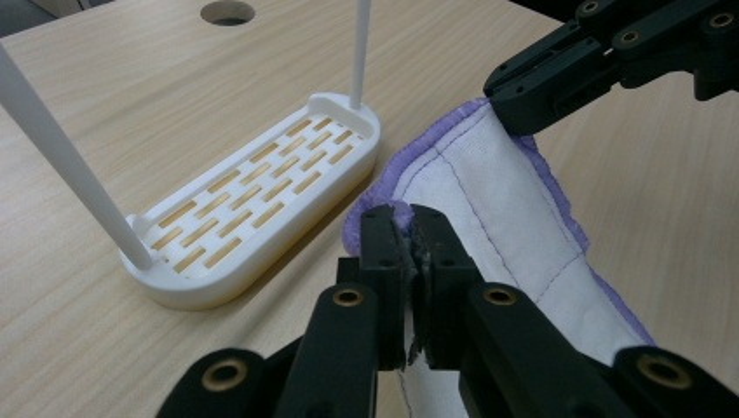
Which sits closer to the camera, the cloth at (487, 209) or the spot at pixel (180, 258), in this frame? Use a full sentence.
When the cloth at (487, 209) and the spot at pixel (180, 258) are compared by distance to the camera, the closer is the cloth at (487, 209).

